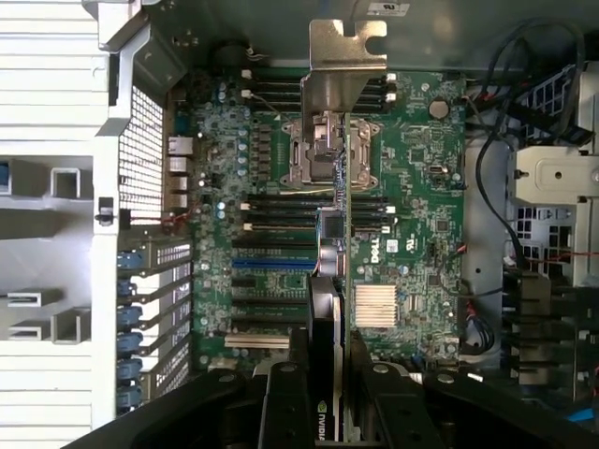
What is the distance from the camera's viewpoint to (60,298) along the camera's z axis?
1.335ft

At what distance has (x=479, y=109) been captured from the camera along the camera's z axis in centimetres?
39.1

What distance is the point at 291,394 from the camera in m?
0.096

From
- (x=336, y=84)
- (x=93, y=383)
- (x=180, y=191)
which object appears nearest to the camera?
(x=336, y=84)

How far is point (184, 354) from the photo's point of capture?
0.368 metres

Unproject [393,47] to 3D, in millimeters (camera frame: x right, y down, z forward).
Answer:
(87, -169, 343)

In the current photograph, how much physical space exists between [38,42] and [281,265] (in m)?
0.366

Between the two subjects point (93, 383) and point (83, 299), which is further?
point (83, 299)

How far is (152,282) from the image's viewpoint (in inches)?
11.48

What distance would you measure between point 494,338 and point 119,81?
420 millimetres

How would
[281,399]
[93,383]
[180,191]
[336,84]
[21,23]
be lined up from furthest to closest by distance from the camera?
[21,23] → [180,191] → [93,383] → [336,84] → [281,399]

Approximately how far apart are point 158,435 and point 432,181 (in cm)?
36.2

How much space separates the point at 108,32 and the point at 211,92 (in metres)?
0.149

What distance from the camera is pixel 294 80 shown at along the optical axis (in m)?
0.385

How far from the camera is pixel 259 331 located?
388mm

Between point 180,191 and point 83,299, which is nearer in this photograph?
point 180,191

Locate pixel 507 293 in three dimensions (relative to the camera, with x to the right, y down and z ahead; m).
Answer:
(0.191, 0.060, 0.337)

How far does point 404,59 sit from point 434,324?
274 mm

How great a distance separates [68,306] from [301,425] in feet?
1.372

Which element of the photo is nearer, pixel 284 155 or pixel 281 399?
pixel 281 399

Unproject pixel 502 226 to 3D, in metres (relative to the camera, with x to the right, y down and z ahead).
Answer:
(0.220, -0.002, 0.401)

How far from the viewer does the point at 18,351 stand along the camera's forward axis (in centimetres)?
41.3

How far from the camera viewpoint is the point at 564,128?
12.12 inches
